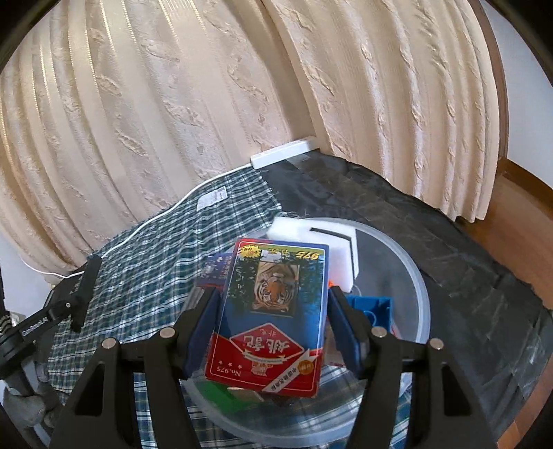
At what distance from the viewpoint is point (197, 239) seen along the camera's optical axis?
1.166 ft

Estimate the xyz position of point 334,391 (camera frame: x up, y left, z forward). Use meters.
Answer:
(-0.120, -0.048, 0.126)

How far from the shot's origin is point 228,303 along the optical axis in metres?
0.109

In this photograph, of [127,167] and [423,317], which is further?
[127,167]

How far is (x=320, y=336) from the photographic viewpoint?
3.71 inches

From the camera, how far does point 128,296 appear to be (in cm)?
30.1

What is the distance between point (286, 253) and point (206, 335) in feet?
0.207

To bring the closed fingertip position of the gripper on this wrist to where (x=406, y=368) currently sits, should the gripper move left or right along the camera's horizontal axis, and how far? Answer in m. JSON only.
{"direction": "right", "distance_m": 0.051}

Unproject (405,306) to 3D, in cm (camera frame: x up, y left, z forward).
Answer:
(-5.7, -10.7, 13.9)

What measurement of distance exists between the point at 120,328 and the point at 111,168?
0.431 metres

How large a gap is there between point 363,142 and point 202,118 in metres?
0.433

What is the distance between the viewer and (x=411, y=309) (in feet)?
0.430

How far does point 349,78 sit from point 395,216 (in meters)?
0.400

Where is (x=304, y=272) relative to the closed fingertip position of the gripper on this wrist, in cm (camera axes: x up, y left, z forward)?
(1.7, -1.6, -1.5)

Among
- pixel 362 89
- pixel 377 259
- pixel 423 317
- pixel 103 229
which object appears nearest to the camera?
pixel 423 317

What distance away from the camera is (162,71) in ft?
1.077

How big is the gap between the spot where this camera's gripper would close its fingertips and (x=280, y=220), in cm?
9.9

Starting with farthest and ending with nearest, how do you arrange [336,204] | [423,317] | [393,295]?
[336,204]
[393,295]
[423,317]

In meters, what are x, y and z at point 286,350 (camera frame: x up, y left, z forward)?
(-0.056, -0.006, 0.092)

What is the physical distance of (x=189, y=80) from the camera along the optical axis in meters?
0.370

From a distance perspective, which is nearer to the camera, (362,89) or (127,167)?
(362,89)

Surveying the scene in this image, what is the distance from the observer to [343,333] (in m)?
0.083

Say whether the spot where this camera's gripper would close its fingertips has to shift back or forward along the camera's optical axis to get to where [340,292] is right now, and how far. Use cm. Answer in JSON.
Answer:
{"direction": "back", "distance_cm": 2.5}

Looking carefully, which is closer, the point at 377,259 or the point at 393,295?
the point at 393,295

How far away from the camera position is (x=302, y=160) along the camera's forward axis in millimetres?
490

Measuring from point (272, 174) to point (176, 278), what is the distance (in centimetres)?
30.8

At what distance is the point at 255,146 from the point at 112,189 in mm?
420
